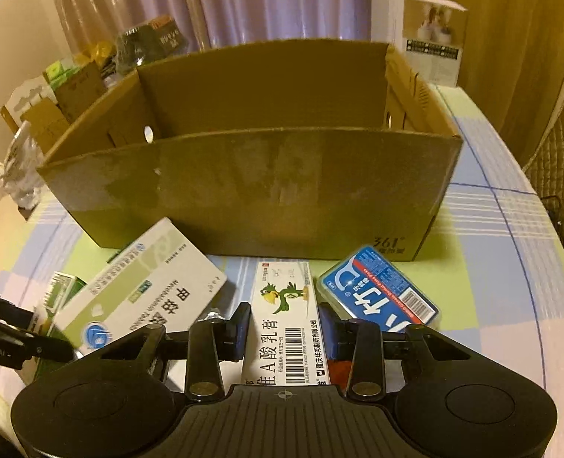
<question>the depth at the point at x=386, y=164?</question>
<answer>That's 14.1 centimetres.</answer>
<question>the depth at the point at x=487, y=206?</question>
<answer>That's 24.2 centimetres.</answer>
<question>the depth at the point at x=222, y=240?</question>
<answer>That's 22.0 centimetres.</answer>
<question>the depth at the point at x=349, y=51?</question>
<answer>That's 25.7 centimetres.</answer>
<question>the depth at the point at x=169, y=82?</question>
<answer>That's 30.8 centimetres.</answer>
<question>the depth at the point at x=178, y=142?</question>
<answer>That's 14.4 centimetres.</answer>
